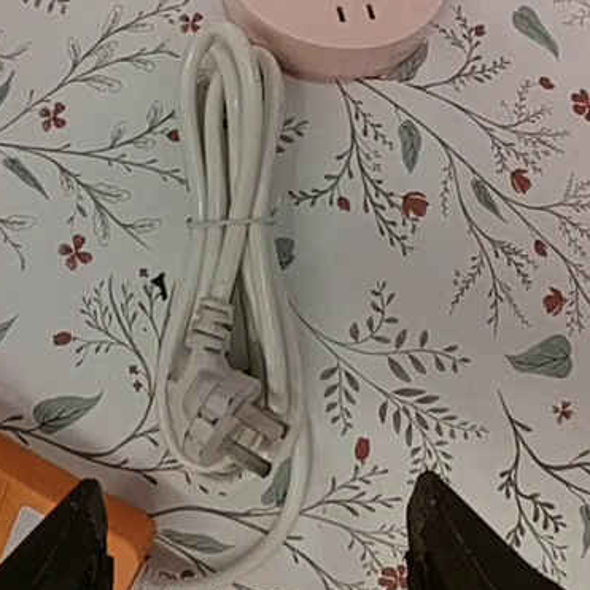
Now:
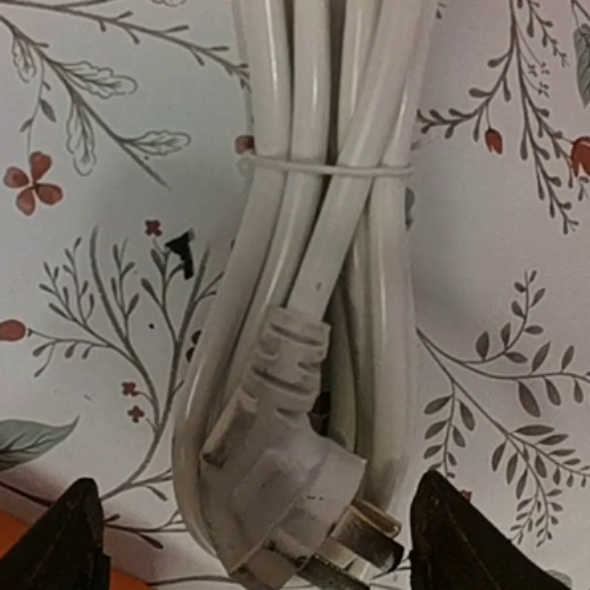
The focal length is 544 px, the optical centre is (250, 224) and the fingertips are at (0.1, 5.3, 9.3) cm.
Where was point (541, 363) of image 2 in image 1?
[402, 343]
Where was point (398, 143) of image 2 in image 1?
[259, 205]
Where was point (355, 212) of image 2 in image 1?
[239, 243]
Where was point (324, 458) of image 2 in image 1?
[230, 373]
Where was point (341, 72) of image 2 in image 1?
[229, 173]
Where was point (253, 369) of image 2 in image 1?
[191, 328]
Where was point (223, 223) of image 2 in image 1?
[182, 267]
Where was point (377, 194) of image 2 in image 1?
[251, 232]
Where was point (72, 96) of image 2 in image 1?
[95, 202]
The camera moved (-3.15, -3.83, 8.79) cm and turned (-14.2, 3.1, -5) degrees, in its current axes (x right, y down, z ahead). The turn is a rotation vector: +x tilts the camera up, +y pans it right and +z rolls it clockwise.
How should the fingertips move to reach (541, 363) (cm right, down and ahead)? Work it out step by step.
Same point in image 1: (402, 343)
Lens distortion: too large to triangulate
Depth by eye ≈ 12.9 cm
Right of the camera ≈ 7.9 cm
Down from the camera ≈ 3.8 cm
Offset = (right, down, depth) - fingertips = (7.9, 3.8, 12.9) - (0.1, 5.3, 9.3) = (7.8, -1.5, 3.6) cm
Between the fingers? no
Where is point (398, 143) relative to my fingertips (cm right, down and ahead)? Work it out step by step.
Same point in image 1: (259, 205)
Lens distortion: small
With the camera's turn undone = (259, 205) rotated by (14.2, -3.1, 5) degrees = (237, 66)
Shift in x = 237 - 398 = -161 px
Pixels from centre = 237 - 250 = -13 px
Depth = (focal length · move right - pixels from centre · move ahead) / shift = (544 · (-3.15) - (-13) · 8.79) / (-161) = (-1713.6 - (-114.27)) / (-161) = -1599.33 / (-161) = 9.9 cm
Right of the camera = (x - centre x) · depth / focal length = (398 - 250) · 9.9 / 544 = 2.7 cm
Down from the camera = (y - centre y) · depth / focal length = (143 - 224) · 9.9 / 544 = -1.5 cm
Offset = (right, down, depth) - fingertips = (2.7, -1.5, 9.9) - (0.1, 5.3, 9.3) = (2.6, -6.8, 0.6) cm
Between the fingers? no
